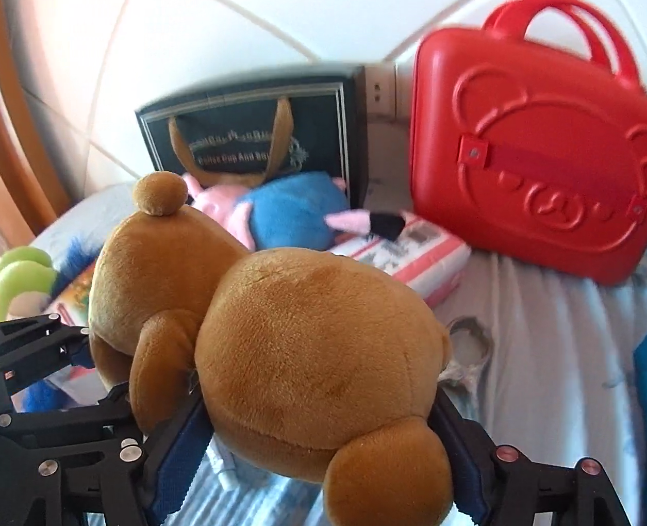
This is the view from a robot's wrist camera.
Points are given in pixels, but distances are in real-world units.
### Judging from the image, how far is the point at column 405, row 123 from the point at column 222, row 470?
41.6 centimeters

### For this image, is the camera closer to the point at column 405, row 123 or not, when compared with the point at column 510, row 485?
No

### depth from camera for the point at column 297, row 113
28.8 centimeters

### am i right that the point at column 148, row 54 is further from camera than the point at column 124, row 131
No

### depth of the point at column 222, row 470
17.2 centimeters

### Determine the distance from the point at column 297, row 113 to the point at column 124, row 131.
43.1 centimeters

### How far is the point at column 550, row 128 from where the picture was taken?
18.7 centimeters

